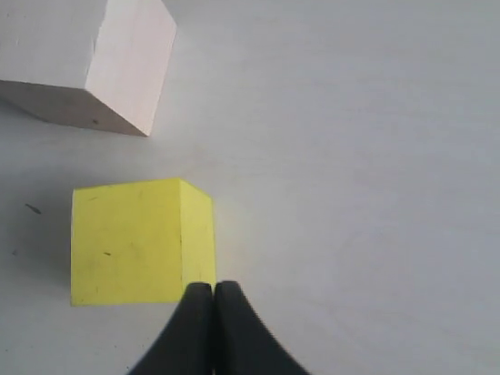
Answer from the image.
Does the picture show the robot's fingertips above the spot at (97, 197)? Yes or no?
No.
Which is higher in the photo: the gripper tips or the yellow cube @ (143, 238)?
The yellow cube @ (143, 238).
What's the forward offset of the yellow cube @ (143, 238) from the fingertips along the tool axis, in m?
Approx. 0.096 meters.
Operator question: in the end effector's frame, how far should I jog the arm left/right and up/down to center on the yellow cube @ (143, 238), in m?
Left 0.032 meters and down 0.024 meters.
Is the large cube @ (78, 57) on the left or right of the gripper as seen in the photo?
Left.
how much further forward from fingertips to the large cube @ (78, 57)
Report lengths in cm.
Approx. 13.4 centimeters.
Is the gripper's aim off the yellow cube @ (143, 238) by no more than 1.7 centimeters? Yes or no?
No.
